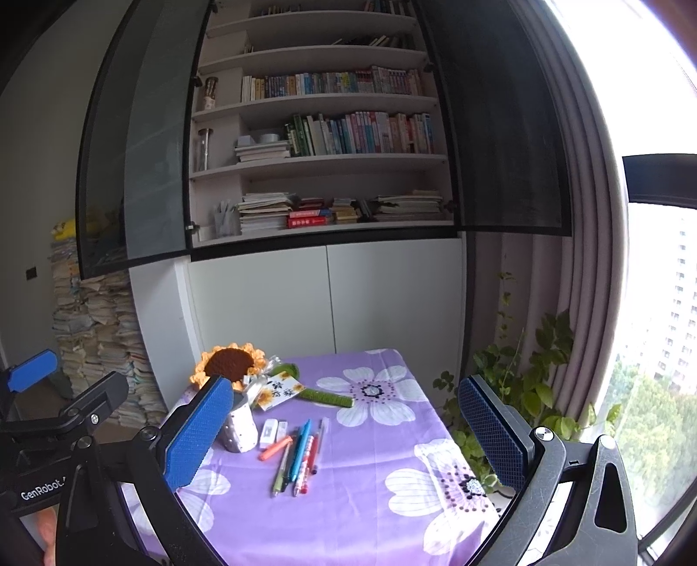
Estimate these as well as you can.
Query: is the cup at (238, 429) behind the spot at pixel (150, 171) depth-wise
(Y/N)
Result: N.
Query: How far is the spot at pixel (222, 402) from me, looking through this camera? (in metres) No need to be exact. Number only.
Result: 0.10
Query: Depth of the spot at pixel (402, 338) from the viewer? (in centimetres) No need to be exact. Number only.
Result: 101
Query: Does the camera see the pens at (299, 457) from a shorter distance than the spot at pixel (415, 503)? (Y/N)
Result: N.
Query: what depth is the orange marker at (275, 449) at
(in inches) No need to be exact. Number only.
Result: 15
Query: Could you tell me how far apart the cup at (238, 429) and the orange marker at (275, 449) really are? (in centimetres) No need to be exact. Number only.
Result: 7
